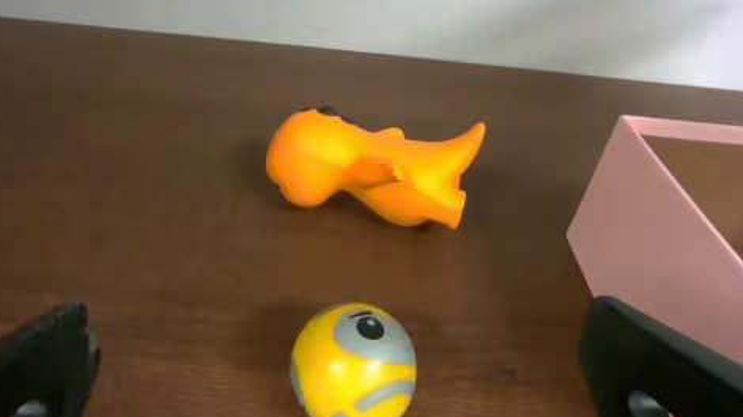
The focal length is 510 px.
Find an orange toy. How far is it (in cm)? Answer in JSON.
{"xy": [399, 173], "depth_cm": 32.1}
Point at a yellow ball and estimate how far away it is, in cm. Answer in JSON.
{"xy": [353, 351], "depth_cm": 22.0}
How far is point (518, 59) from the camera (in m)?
0.62
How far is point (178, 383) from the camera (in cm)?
25.1
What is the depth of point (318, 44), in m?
0.62
